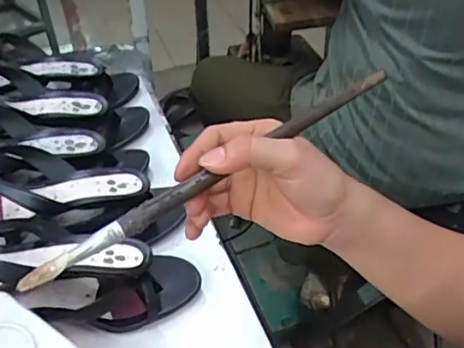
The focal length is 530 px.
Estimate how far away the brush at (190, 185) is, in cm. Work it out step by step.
Edges: (19, 292), (383, 70)
Real span across the line of sight ~ 27.7 cm
Span in the image = sqrt((383 - 19)**2 + (292 - 70)**2) = 426 px
Depth = focal length * real span / span in the image = 530 * 27.7 / 426 = 34.5 cm
